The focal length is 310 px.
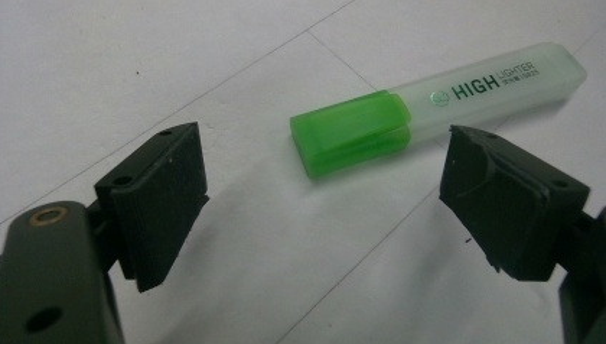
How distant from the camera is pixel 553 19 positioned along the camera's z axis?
15.4cm

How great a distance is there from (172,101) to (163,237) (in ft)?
0.257

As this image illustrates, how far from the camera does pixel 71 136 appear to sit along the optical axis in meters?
0.128

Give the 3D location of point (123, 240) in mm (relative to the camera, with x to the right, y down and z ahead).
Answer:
(-40, 15, 70)

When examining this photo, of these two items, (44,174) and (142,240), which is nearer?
(142,240)

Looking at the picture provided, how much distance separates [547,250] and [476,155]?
28mm

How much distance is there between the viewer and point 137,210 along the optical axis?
0.219 feet

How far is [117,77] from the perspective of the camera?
140 millimetres

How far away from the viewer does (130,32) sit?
151mm

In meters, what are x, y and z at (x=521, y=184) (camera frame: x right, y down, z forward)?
(0.049, 0.003, 0.070)

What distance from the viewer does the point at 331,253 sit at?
0.362 feet

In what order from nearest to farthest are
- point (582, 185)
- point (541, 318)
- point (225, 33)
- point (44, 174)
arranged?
point (582, 185) < point (541, 318) < point (44, 174) < point (225, 33)

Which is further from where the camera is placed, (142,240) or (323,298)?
(323,298)

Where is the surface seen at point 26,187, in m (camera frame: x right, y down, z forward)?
(-0.106, 0.006, 0.120)

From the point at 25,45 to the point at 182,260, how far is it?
0.132 meters

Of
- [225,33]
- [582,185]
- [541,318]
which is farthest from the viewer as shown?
[225,33]

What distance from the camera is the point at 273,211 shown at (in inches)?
4.58

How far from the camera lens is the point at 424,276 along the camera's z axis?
10.7 cm

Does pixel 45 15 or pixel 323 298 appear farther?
pixel 45 15

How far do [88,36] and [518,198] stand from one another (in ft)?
0.608

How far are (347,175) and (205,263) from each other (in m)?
0.061

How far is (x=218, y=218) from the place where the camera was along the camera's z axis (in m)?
0.115

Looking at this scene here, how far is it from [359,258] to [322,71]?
8.2 cm
